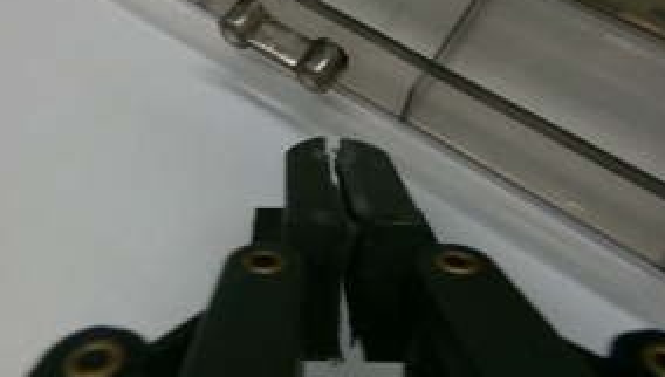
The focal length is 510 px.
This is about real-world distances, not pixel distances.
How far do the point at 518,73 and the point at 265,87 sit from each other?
73mm

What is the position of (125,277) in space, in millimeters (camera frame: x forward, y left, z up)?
(122, 51, -22)

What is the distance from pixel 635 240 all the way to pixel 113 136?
138 mm

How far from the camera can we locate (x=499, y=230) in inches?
5.20

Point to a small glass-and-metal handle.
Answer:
(282, 45)

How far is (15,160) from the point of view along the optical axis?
0.132 metres

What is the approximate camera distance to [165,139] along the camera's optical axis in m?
0.137

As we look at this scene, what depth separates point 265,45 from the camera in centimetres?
13.3

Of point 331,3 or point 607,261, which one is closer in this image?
point 607,261

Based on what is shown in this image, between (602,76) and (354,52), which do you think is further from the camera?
(602,76)

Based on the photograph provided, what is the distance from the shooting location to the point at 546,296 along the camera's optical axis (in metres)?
0.127

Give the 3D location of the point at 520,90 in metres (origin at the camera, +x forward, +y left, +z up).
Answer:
(0.148, -0.053, 0.028)

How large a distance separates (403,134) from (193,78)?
0.205 feet

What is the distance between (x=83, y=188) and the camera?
0.427ft

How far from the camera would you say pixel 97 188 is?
13.0 centimetres

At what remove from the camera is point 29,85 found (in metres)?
0.141

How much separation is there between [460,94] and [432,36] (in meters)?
0.022
